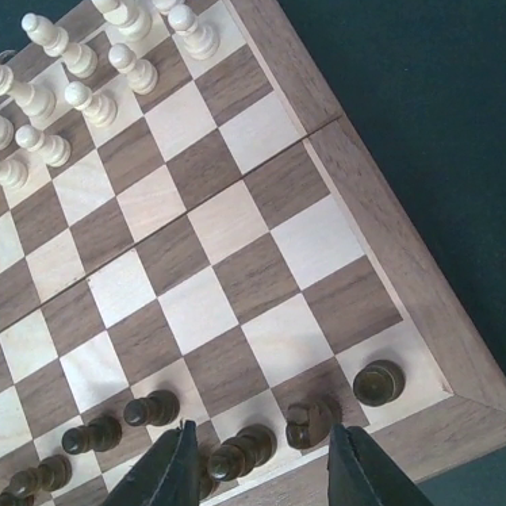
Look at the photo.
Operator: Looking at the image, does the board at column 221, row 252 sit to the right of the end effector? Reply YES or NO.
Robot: NO
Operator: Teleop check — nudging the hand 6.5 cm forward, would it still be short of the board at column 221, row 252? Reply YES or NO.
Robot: YES
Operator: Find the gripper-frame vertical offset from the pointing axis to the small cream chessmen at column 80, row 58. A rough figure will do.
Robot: 5 cm up
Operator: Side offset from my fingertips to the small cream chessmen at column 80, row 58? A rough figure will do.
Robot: 9 cm left
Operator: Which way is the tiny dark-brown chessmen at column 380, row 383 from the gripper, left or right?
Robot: right
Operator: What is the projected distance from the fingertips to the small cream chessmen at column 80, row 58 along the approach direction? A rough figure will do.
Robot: 22 cm
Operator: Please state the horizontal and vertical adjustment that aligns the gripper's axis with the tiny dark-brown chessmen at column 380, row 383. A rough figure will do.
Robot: 4 cm right, 4 cm down
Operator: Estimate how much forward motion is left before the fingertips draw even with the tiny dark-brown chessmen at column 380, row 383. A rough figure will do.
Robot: 7 cm
